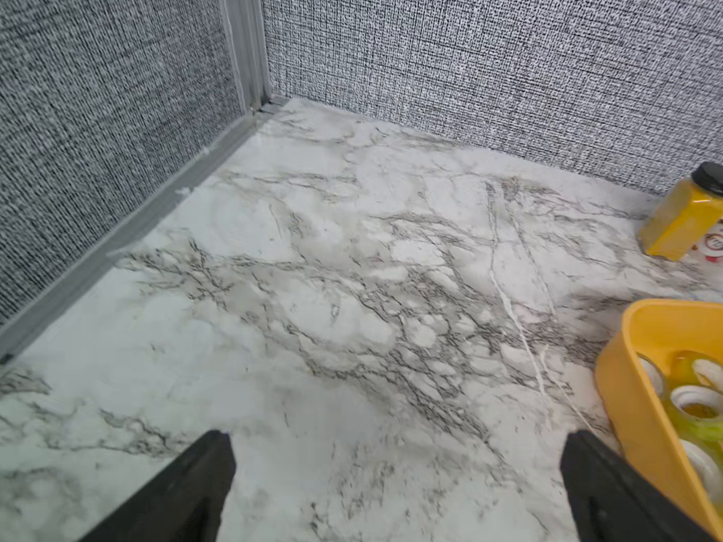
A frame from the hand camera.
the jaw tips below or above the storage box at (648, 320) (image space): Below
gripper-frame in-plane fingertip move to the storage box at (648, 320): Right 206 mm, then down 86 mm
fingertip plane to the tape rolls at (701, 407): 134 mm
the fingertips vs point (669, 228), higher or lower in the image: Lower
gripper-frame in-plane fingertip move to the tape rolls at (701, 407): Right 251 mm, then down 145 mm
